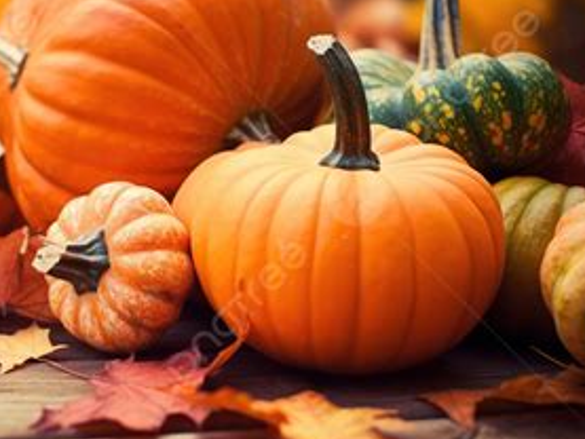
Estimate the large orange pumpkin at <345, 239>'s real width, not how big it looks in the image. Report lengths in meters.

0.168 meters

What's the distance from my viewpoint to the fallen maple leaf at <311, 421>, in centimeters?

72.5 centimeters

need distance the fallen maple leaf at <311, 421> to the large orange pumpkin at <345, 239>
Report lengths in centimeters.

10.0 centimeters

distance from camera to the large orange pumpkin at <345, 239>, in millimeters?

774 millimeters

